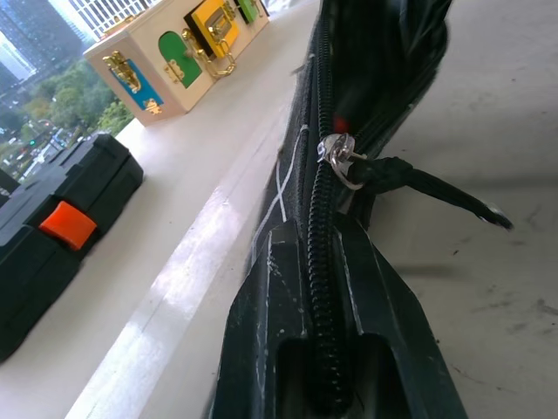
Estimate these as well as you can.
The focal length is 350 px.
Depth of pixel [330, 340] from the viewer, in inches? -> Approximately 2.5in.
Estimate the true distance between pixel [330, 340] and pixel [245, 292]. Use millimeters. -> Approximately 18mm.
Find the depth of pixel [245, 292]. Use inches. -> Approximately 2.7in.
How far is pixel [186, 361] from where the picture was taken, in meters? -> Approximately 0.160m.
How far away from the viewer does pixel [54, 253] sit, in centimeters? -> Approximately 26.1cm.
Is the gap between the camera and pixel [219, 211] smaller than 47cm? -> Yes.
